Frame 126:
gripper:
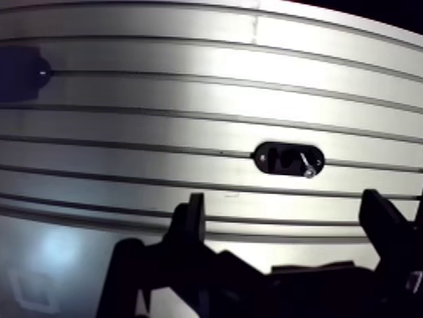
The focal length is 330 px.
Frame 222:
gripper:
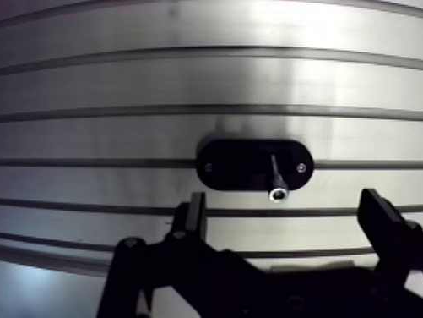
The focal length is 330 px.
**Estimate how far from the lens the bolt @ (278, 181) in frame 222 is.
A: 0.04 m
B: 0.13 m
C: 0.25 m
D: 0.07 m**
C

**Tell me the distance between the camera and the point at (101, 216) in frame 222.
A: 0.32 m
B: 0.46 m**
A

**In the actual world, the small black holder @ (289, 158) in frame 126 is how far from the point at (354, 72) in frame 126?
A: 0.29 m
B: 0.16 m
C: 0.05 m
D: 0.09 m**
B

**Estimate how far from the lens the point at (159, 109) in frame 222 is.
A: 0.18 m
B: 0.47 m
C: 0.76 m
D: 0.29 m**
D

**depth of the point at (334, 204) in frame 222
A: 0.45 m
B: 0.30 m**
B

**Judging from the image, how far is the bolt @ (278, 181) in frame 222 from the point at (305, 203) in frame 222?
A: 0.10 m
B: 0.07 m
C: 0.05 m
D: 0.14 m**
B

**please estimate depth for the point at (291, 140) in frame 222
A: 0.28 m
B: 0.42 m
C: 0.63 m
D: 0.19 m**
A

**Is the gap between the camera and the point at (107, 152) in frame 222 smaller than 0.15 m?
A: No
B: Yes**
A

